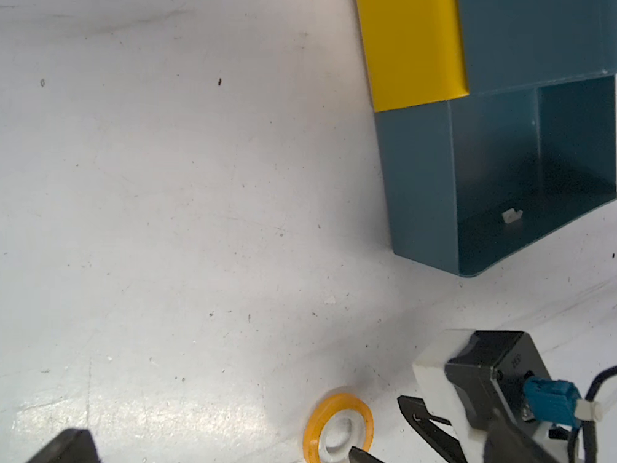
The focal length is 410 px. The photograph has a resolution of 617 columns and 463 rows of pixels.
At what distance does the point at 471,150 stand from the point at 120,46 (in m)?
0.27

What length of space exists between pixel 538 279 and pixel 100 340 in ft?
1.29

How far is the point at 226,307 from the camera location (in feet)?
0.80

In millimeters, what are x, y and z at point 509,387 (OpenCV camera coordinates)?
(99, 72, 221)

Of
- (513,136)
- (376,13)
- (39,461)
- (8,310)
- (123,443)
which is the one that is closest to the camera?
(39,461)

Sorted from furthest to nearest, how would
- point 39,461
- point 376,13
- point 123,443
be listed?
point 376,13, point 123,443, point 39,461

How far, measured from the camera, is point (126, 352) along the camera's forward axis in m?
0.21

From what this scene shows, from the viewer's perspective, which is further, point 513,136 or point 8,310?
point 513,136

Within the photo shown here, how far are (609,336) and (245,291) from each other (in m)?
0.48

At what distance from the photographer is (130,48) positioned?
0.642 ft

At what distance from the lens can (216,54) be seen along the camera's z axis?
8.67 inches

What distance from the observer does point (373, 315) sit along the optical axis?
0.31 metres

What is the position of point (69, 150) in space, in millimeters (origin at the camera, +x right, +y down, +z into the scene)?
(-115, -36, 187)

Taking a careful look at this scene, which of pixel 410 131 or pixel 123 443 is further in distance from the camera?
pixel 410 131

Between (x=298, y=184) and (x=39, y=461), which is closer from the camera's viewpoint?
(x=39, y=461)

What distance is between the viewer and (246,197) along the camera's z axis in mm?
242

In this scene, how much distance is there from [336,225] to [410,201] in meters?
0.05

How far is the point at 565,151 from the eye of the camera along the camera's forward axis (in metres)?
0.38

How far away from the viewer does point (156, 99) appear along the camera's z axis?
20.6 cm

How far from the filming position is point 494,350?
0.762 ft

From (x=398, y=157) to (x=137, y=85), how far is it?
164mm

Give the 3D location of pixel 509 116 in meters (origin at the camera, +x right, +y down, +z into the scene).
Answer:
(0.170, -0.093, 0.366)

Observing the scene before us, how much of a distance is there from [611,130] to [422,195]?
0.19m
